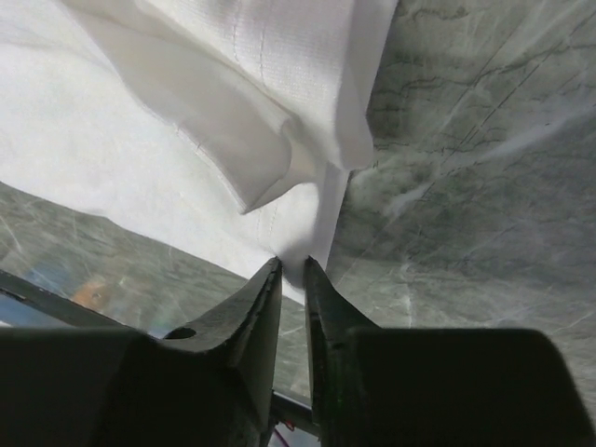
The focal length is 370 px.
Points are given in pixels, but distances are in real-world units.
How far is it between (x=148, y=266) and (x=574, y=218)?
0.786ft

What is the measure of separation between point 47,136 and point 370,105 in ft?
0.450

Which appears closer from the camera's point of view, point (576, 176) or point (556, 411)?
point (556, 411)

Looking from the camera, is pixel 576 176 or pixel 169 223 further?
pixel 169 223

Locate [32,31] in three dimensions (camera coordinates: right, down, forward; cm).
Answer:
(-7.9, -5.5, 10.5)

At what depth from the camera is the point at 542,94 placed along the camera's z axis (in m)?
0.080

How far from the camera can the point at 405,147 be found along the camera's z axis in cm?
10.4

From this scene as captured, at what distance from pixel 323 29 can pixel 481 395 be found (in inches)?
2.60

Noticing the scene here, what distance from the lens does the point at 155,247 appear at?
222 mm

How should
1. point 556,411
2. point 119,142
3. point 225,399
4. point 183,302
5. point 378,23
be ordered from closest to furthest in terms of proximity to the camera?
point 556,411
point 225,399
point 378,23
point 119,142
point 183,302

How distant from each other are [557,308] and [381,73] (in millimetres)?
107

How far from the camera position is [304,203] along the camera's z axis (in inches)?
4.95

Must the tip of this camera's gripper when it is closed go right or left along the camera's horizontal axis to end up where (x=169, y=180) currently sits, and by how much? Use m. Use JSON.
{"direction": "left", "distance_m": 0.049}

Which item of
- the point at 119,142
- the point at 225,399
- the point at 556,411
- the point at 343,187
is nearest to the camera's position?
the point at 556,411

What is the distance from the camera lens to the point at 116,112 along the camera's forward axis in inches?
5.13

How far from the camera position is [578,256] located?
4.33 inches

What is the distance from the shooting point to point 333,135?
0.266 feet

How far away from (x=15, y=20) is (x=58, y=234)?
20.7cm

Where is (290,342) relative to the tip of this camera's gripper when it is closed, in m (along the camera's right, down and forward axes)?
(-0.005, 0.067, 0.109)

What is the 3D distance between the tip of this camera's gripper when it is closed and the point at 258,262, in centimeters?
2.1

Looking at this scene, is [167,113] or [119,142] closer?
[167,113]

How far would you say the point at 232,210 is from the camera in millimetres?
146

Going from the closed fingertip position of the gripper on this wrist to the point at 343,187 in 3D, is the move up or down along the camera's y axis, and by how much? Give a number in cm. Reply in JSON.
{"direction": "up", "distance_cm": 3.0}

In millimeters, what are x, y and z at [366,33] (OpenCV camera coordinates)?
(13, -41, 79)

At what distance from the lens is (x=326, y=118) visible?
0.077 metres

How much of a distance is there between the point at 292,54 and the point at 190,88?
26mm

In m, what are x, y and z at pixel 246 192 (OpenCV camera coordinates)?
(-0.013, -0.007, 0.084)
